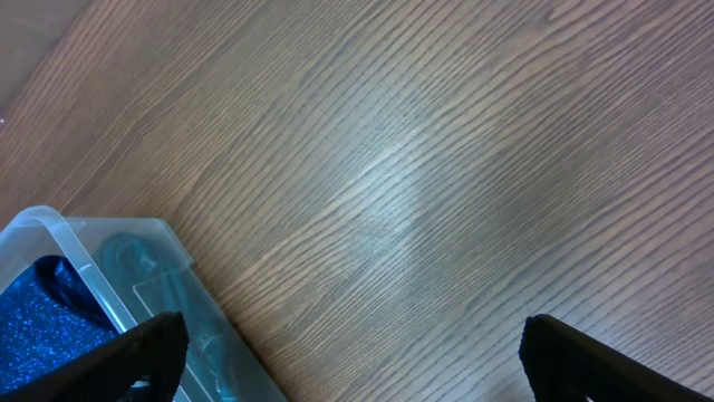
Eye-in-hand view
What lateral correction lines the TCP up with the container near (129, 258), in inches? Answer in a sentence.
The arm's lateral step to align the jaws with the container near (129, 258) is 8.5 inches left.

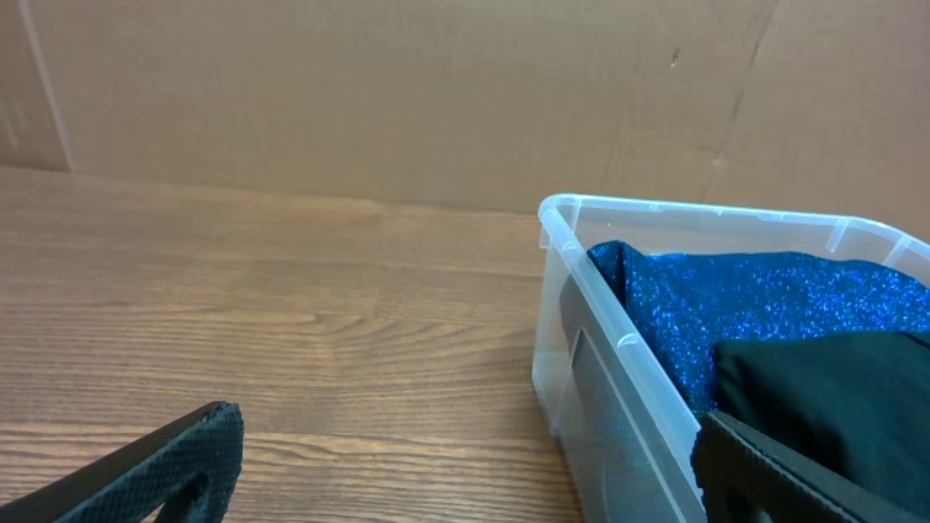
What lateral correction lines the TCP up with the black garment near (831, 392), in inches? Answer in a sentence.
The arm's lateral step to align the jaws with the black garment near (831, 392) is 5.1 inches right.

